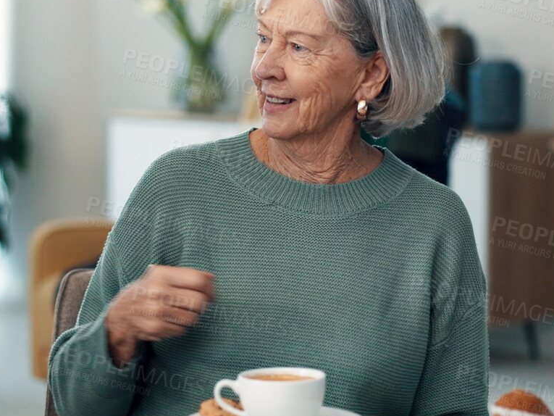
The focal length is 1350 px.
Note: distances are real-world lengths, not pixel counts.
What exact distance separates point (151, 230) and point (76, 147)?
4776 mm

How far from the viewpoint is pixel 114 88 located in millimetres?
6540

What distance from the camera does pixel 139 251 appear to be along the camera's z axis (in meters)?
1.86

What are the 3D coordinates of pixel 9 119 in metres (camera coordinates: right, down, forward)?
(-1.24, -0.41, 6.20)

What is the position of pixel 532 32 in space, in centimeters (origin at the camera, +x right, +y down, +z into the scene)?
(102, -70, 537)

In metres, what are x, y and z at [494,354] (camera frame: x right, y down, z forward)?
(0.89, 0.60, 5.56)

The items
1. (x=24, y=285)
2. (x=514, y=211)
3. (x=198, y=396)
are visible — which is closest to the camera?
(x=198, y=396)

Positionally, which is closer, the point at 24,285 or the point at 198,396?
the point at 198,396

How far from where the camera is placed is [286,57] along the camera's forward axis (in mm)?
1953

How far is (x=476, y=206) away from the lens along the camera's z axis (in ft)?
16.5

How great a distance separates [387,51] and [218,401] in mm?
703

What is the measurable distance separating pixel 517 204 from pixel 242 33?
5.21 ft

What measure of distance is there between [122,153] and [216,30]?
27.0 inches

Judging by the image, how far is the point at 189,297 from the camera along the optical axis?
5.22 feet

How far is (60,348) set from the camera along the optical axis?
1769 millimetres

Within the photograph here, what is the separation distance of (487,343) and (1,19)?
4.92 metres

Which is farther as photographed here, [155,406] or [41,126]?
[41,126]

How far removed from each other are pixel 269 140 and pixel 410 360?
0.39 metres

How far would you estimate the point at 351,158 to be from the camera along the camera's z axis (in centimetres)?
197

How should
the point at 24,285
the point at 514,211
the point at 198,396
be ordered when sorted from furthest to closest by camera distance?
the point at 24,285 > the point at 514,211 > the point at 198,396

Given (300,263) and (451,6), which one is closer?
(300,263)

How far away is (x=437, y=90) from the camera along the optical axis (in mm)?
2050

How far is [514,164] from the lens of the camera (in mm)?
5163
